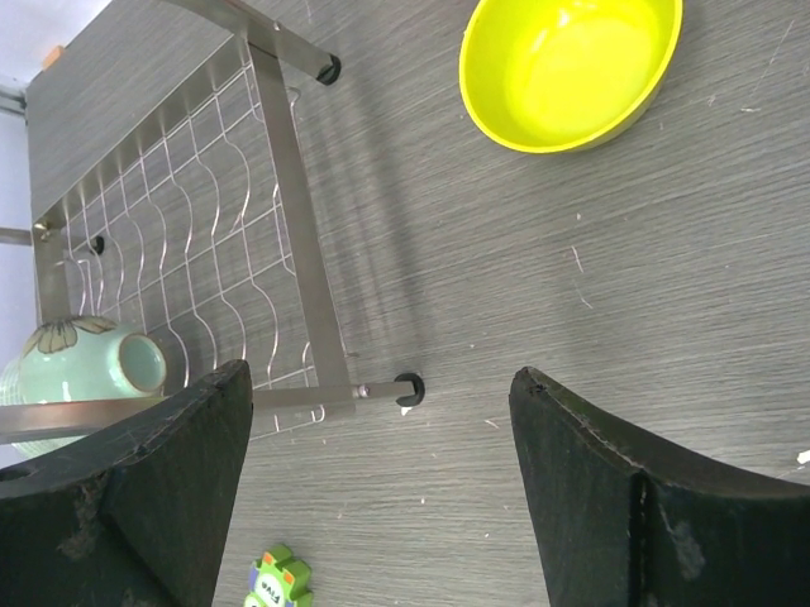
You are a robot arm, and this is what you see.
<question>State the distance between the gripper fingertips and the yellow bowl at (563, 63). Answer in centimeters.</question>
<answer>25.1 centimeters</answer>
